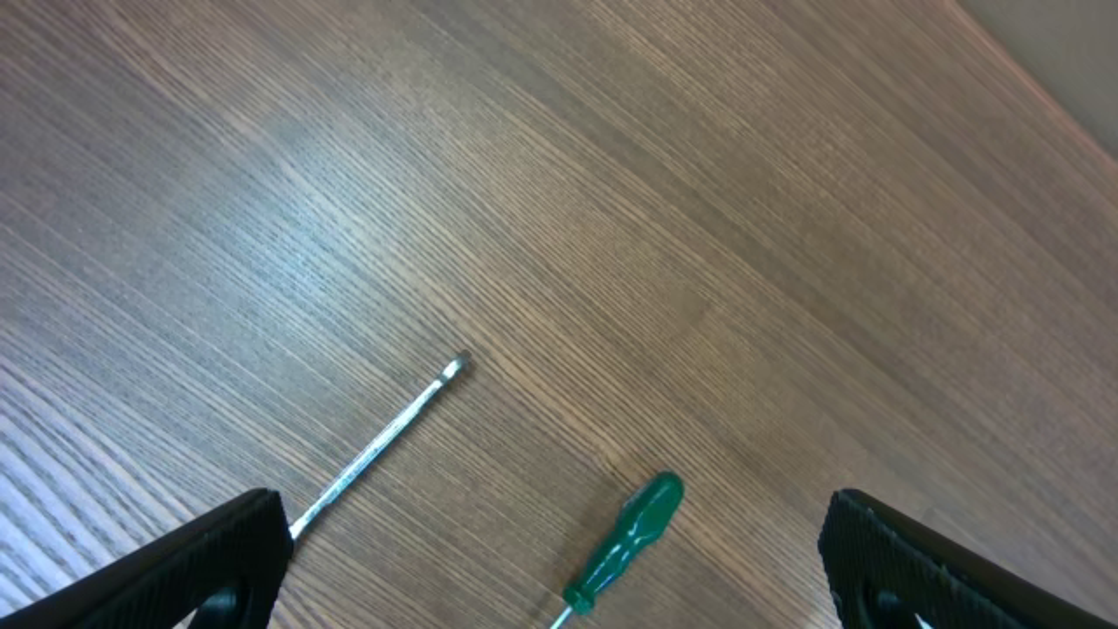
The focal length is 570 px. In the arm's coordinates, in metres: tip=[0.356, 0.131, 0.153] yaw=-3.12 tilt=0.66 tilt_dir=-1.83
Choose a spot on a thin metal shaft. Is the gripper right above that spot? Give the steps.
Thin metal shaft: at (456, 367)
Where the gripper would land: (477, 453)
Gap right in the picture ≈ -0.011 m
Gap up in the picture ≈ 0.038 m
Picture right, in the arm's axes = (cos(yaw), sin(yaw)) = (cos(-3.12), sin(-3.12)) = (-1.000, -0.022)
Picture up, in the arm's axes = (-sin(yaw), cos(yaw)) = (0.022, -1.000)
Move = gap right × picture right + gap up × picture up = -0.011 × (-1.000, -0.022) + 0.038 × (0.022, -1.000) = (0.012, -0.038) m
Goal = tip + move = (0.356, 0.131) + (0.012, -0.038) = (0.368, 0.093) m
Distance to move = √(0.012² + (-0.038)²) = 0.040 m
Lined up (within 0.02 m)? 0.040 ≥ 0.02, so no
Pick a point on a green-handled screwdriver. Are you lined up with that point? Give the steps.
Green-handled screwdriver: at (650, 507)
Where the gripper would land: (477, 453)
Gap right in the picture ≈ 0.077 m
Gap up in the picture ≈ -0.024 m
Picture right, in the arm's axes = (cos(yaw), sin(yaw)) = (cos(-3.12), sin(-3.12)) = (-1.000, -0.022)
Picture up, in the arm's axes = (-sin(yaw), cos(yaw)) = (0.022, -1.000)
Move = gap right × picture right + gap up × picture up = 0.077 × (-1.000, -0.022) + (-0.024) × (0.022, -1.000) = (-0.078, 0.022) m
Goal = tip + move = (0.356, 0.131) + (-0.078, 0.022) = (0.278, 0.153) m
Distance to move = √((-0.078)² + 0.022²) = 0.081 m
Lined up (within 0.02 m)? 0.081 ≥ 0.02, so no
